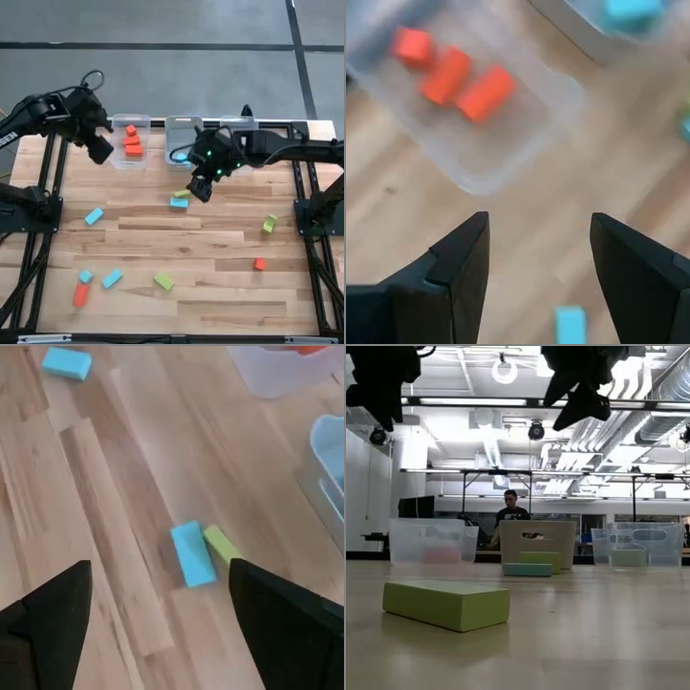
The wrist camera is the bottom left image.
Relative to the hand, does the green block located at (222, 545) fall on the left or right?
right
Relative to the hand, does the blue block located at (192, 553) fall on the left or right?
right
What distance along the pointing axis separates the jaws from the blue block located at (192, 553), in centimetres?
about 17.5 centimetres
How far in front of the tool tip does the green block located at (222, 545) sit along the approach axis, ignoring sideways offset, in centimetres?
about 15.9 centimetres
